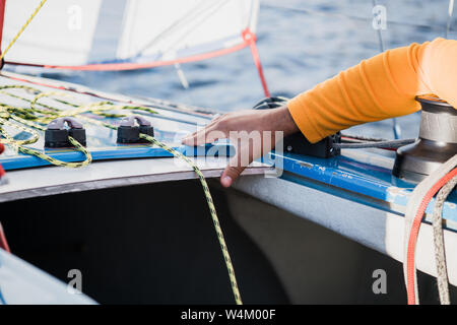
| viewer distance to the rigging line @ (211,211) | 4.2 feet |
